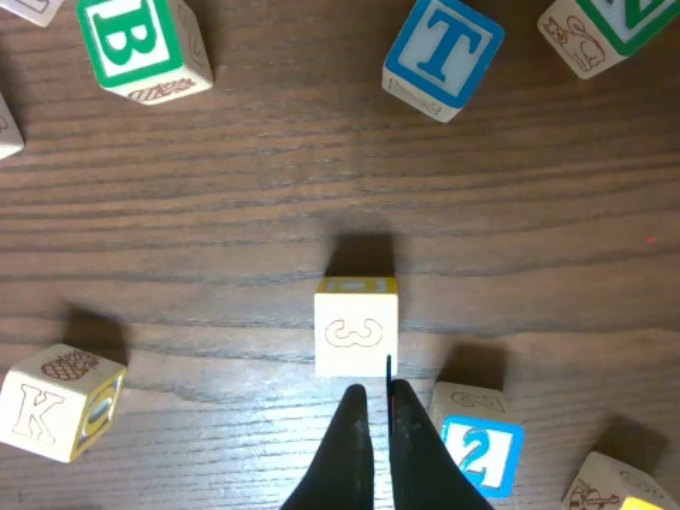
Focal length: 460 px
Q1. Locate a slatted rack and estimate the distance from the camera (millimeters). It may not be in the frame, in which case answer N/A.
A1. N/A

Q2. Tell me the distance from the viewpoint to the spot at 387,302.
A2. 158 mm

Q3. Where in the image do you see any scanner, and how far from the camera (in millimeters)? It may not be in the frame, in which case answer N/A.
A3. N/A

Q4. Point to a pale cube. It may not be in the frame, in which case answer N/A.
A4. 356,329

Q5. Checking: how far is the spot at 245,177 from my camera right now?
A5. 186 mm

